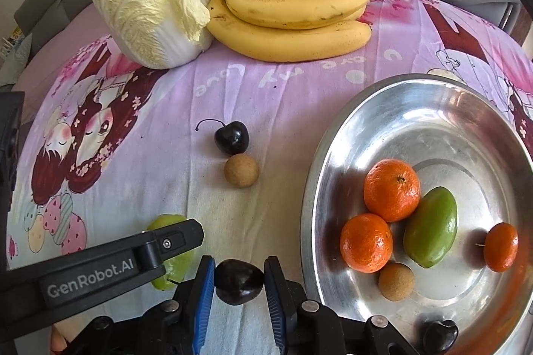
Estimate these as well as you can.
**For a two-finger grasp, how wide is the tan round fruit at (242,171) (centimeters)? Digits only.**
2.6

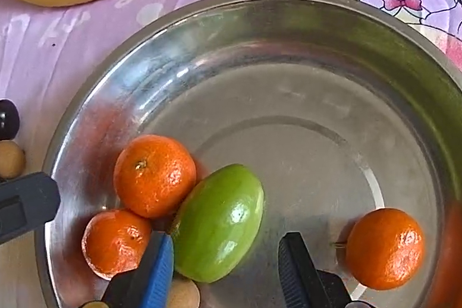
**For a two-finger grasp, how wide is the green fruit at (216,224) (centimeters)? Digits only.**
3.6

